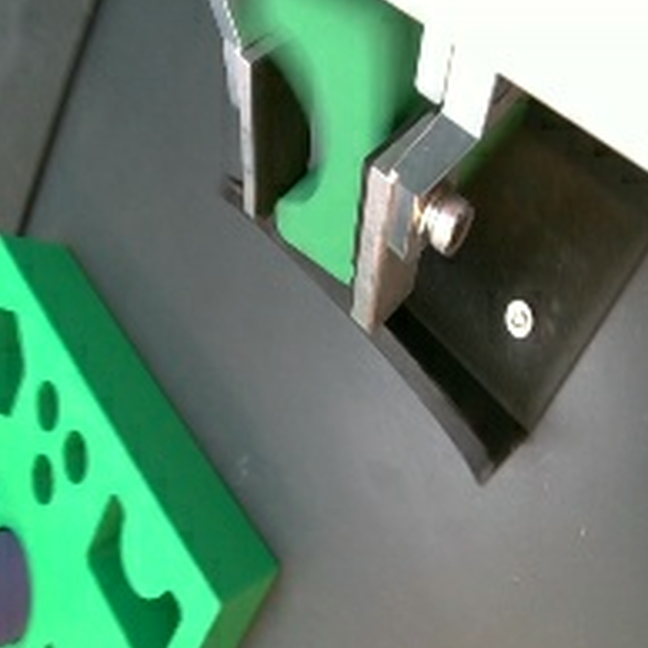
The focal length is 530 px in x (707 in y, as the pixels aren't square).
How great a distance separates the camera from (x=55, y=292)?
30.9 centimetres

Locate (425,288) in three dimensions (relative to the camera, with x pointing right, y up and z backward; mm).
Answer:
(43, 11, -228)

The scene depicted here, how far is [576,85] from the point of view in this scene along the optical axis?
69 millimetres

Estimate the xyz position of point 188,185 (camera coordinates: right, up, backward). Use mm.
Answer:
(-79, 61, -303)

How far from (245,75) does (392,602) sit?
185 millimetres

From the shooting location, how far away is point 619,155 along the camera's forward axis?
0.187 metres

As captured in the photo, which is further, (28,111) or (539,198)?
(28,111)

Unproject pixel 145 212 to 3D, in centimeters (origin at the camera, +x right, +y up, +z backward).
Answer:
(-11.1, 5.2, -32.0)

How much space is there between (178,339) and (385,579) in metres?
0.154

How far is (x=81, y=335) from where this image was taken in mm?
295

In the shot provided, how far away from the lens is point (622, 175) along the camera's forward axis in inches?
7.47

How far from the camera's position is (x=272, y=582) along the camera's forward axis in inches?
10.53

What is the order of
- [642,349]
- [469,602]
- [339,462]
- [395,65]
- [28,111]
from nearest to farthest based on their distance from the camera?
[395,65] → [642,349] → [469,602] → [339,462] → [28,111]

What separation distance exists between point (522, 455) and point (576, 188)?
0.080 meters

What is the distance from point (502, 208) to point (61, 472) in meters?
0.244

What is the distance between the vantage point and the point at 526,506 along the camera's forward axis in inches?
8.38

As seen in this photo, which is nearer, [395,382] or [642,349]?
[642,349]

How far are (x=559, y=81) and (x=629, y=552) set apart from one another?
6.80 inches

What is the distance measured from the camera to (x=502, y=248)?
0.702 feet

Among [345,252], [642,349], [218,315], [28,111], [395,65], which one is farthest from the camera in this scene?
[28,111]

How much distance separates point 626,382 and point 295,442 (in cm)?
14.5

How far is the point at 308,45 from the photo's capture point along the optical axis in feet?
0.422

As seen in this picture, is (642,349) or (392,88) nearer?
(392,88)
